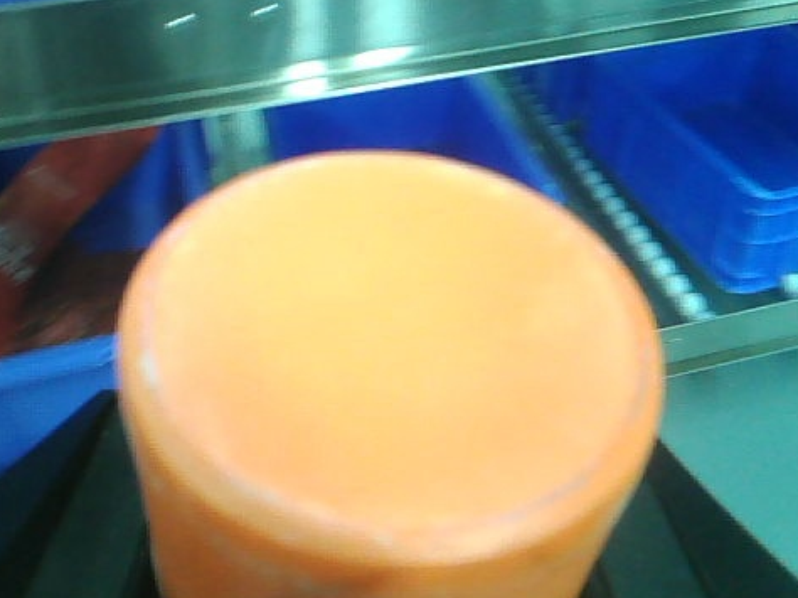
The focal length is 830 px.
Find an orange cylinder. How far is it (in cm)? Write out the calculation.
Position in the image: (393, 391)
Edges: (120, 398), (662, 398)
Size in pixels = 662 - 120 = 542 px
Real size ≈ 4.8 cm
Distance = focal length * real size / size in pixels = 830 * 4.8 / 542 = 7.4 cm
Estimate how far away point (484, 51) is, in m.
0.635
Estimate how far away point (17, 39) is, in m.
0.526
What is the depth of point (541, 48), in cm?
63.9
